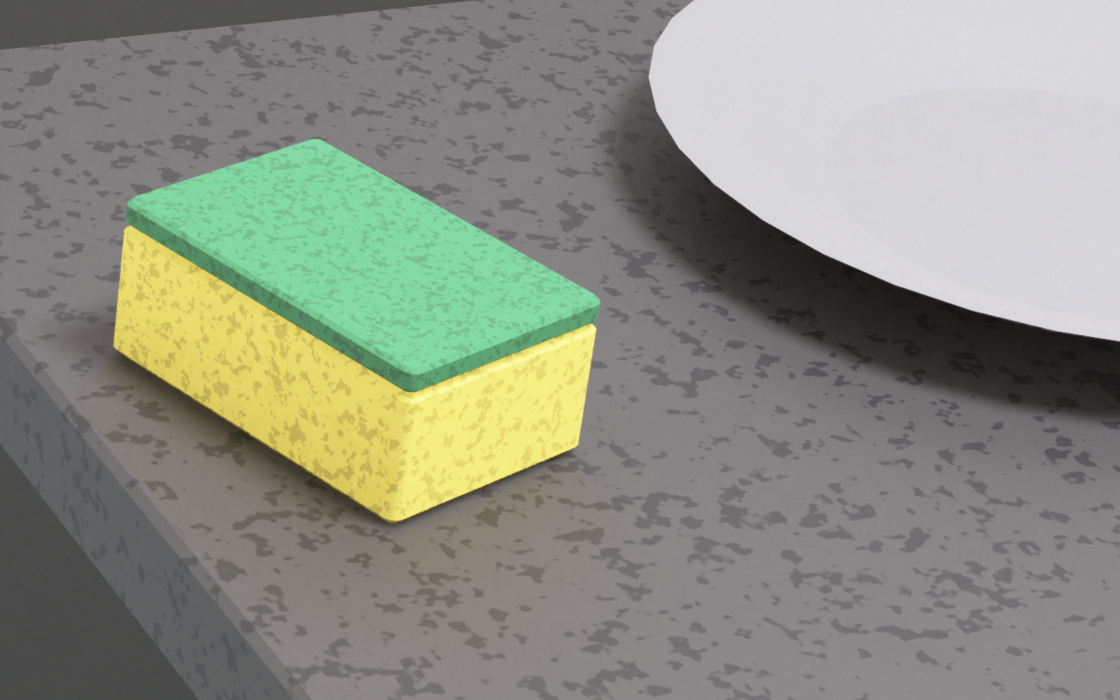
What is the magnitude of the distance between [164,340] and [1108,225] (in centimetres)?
26.5

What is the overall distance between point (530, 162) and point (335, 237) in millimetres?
143

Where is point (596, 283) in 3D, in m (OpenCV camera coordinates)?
(0.009, -0.016, 1.009)

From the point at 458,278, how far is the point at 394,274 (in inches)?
0.55

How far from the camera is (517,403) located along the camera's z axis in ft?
2.99

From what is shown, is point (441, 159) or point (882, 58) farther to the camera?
point (882, 58)

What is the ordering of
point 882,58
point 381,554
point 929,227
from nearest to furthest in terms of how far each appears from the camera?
point 381,554 < point 929,227 < point 882,58

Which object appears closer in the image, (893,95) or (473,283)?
(473,283)

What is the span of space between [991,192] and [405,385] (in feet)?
0.80

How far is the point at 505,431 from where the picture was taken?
2.993ft

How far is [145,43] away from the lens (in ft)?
3.58

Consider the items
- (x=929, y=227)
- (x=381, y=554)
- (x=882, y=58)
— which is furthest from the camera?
(x=882, y=58)

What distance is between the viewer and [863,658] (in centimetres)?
87.8

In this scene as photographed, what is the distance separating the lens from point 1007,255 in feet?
3.42

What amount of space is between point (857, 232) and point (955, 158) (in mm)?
61

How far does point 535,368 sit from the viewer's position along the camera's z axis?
910mm

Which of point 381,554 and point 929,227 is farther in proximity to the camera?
point 929,227

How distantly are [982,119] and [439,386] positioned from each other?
10.64 inches

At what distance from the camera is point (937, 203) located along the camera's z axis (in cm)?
106.3

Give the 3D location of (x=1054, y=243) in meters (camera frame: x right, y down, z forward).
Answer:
(0.124, -0.027, 1.052)

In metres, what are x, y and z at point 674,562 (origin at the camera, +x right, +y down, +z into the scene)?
(0.025, 0.046, 0.901)

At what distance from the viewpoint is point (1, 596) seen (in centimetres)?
153.0

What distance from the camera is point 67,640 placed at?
155.5 cm
